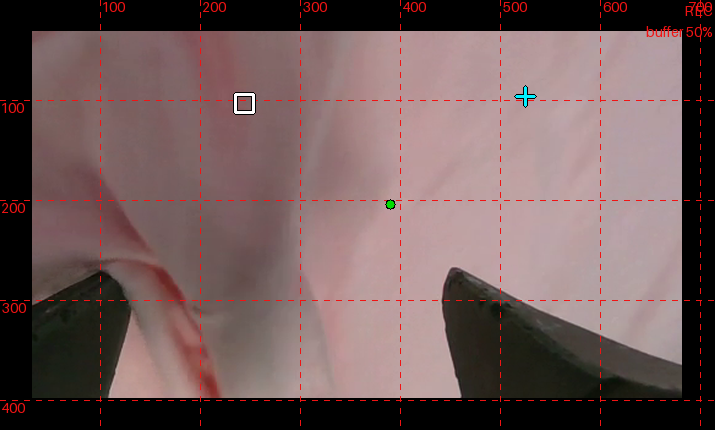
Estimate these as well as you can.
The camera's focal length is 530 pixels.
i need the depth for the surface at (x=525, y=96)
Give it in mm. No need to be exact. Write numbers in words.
one hundred ninety-six millimetres
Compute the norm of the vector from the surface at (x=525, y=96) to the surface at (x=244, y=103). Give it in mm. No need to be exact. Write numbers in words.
one hundred six millimetres
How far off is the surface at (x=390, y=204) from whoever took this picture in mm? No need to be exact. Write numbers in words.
one hundred eighty-five millimetres
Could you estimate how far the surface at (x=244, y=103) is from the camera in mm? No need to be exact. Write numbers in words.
one hundred forty-three millimetres
